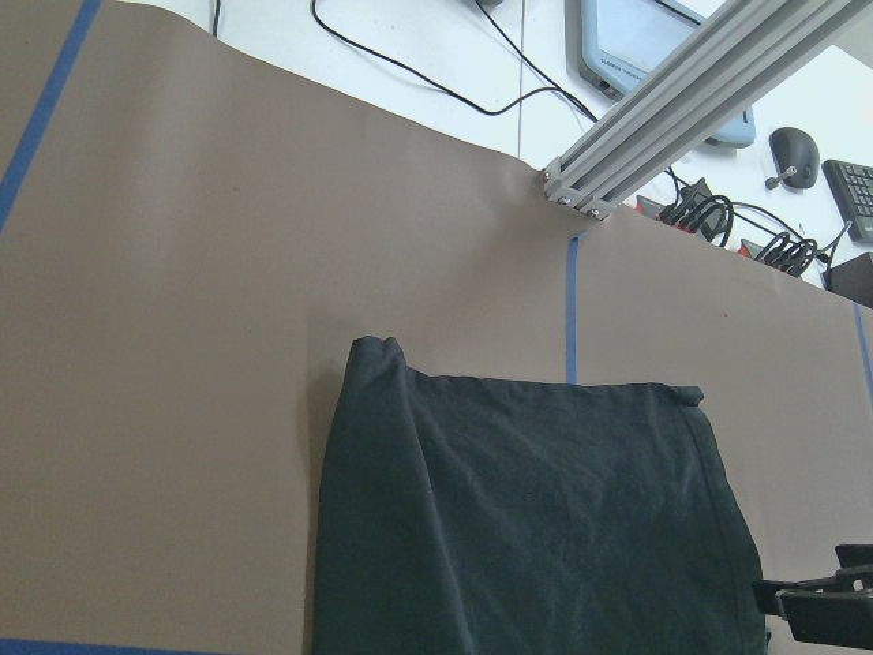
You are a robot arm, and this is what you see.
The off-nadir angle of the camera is 34 degrees.
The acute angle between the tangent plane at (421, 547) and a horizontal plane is 26 degrees.
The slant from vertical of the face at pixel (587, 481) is 88 degrees.
